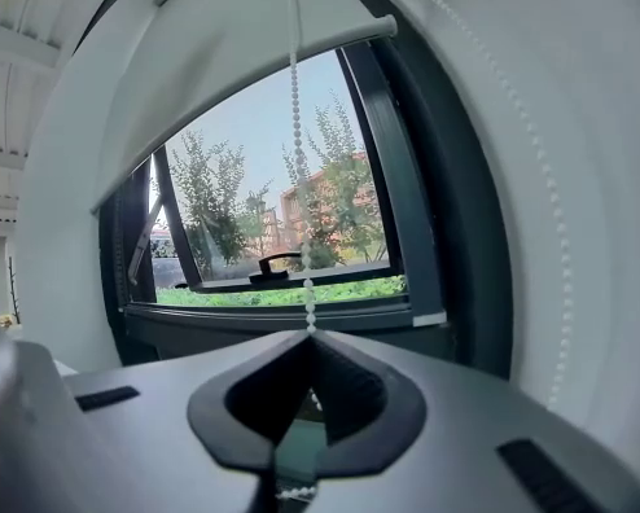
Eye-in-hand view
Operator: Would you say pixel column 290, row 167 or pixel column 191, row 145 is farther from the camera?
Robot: pixel column 191, row 145
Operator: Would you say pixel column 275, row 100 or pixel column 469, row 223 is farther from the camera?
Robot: pixel column 275, row 100
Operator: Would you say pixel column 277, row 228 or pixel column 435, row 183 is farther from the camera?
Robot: pixel column 277, row 228
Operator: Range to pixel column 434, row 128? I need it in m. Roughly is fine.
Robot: 0.13
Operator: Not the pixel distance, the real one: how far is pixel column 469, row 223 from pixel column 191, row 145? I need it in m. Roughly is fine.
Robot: 0.71
